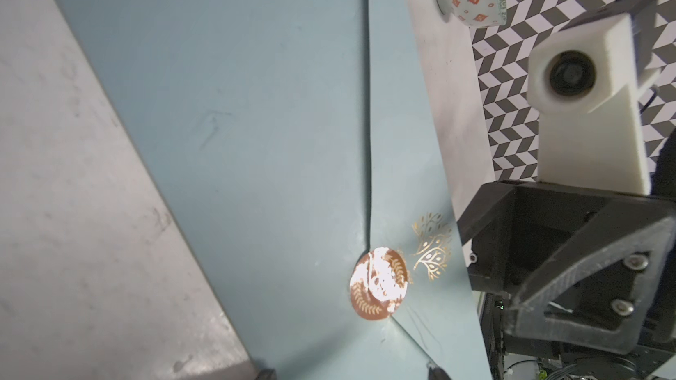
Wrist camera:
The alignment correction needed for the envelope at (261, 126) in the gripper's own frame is 2.5cm left and 7.3cm up.
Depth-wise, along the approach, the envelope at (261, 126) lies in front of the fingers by 2.9cm.
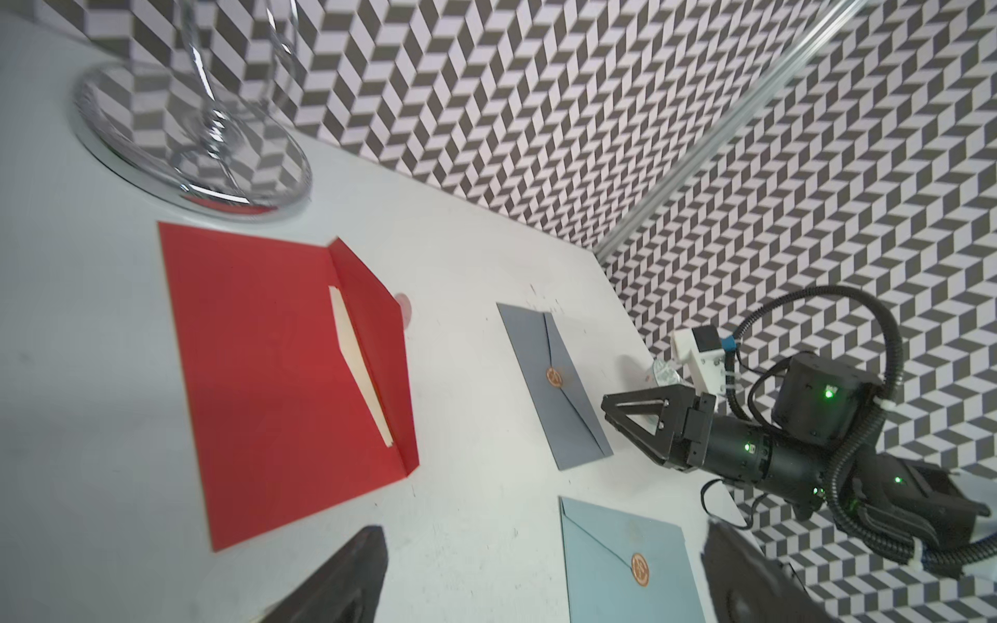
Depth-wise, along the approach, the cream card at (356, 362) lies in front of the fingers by 19.9cm.
